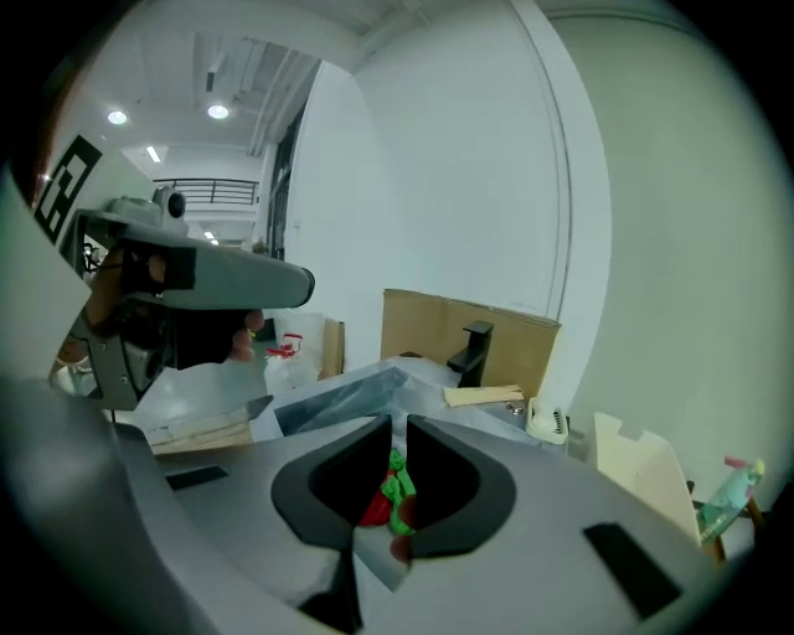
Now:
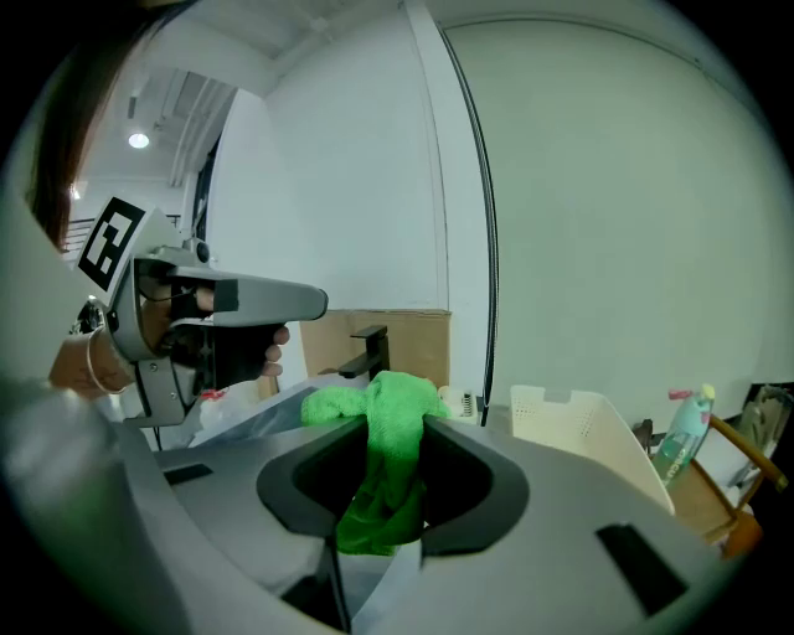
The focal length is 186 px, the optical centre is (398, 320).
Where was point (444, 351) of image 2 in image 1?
[543, 363]
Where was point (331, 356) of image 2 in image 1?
[412, 341]
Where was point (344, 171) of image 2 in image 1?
[455, 154]
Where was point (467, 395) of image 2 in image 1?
[555, 411]
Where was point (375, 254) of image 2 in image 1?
[484, 247]
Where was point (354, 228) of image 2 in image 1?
[463, 216]
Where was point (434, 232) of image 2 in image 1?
[555, 236]
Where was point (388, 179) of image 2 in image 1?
[508, 170]
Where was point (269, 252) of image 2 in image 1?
[359, 227]
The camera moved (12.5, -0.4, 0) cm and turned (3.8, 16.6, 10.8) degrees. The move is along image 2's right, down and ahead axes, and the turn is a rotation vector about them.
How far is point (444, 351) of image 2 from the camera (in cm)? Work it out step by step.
Match in image 1: (543, 363)
Lens distortion: too large to triangulate
Depth: about 45.4 cm
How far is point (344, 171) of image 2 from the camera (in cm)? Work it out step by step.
Match in image 1: (455, 154)
Lens distortion: too large to triangulate
Depth: about 54.1 cm
